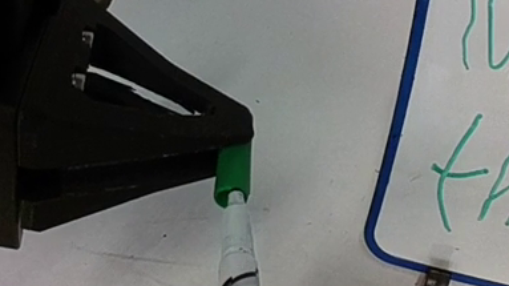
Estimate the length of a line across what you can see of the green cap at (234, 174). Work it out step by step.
Real size: about 1.1 cm
Endpoints: (215, 174), (250, 174)
Apparent size = 250 - 215 = 35 px
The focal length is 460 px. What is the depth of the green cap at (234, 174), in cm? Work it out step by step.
Depth = focal length * real size / apparent size = 460 * 1.1 / 35 = 14.5 cm
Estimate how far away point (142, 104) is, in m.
0.16
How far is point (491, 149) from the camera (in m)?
0.20
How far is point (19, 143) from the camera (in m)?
0.11
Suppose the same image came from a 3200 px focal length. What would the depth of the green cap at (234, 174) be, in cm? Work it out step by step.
Depth = focal length * real size / apparent size = 3200 * 1.1 / 35 = 100.6 cm
